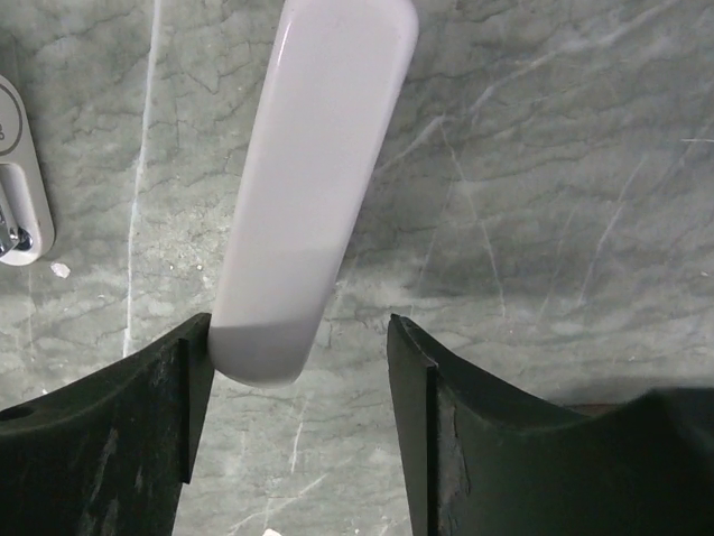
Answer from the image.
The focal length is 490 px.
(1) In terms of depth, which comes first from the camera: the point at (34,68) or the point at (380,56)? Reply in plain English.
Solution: The point at (380,56).
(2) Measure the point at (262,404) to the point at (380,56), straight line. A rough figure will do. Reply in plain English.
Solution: The distance is about 14 cm.
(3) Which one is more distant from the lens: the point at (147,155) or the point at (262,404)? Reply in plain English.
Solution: The point at (262,404) lies farther out.
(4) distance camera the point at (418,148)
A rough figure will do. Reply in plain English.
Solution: Estimated at 14 cm.
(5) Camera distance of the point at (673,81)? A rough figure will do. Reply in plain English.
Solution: Its depth is about 13 cm.
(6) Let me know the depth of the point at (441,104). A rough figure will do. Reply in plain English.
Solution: I'd estimate 14 cm.
